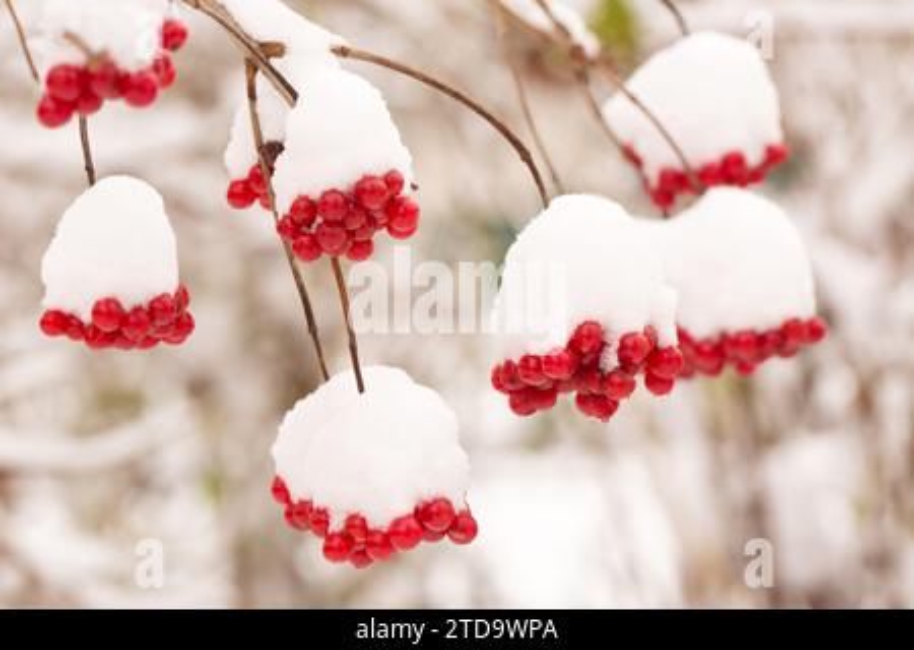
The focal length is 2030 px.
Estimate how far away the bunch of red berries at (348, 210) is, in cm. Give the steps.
Endpoints: (286, 241), (416, 202)
Physical size ≈ 4.5 cm
Size in pixels = √((416 − 286)² + (241 − 202)²) = 136 px
Depth = focal length × physical size / size in pixels = 2030 × 4.5 / 136 = 67.2 cm
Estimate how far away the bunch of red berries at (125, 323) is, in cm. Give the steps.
Endpoints: (40, 330), (189, 305)
Physical size ≈ 5.3 cm
Size in pixels = √((189 − 40)² + (330 − 305)²) = 151 px
Depth = focal length × physical size / size in pixels = 2030 × 5.3 / 151 = 71.3 cm
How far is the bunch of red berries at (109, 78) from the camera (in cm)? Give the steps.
Endpoints: (37, 105), (184, 44)
Physical size ≈ 5.0 cm
Size in pixels = √((184 − 37)² + (105 − 44)²) = 159 px
Depth = focal length × physical size / size in pixels = 2030 × 5.0 / 159 = 63.8 cm
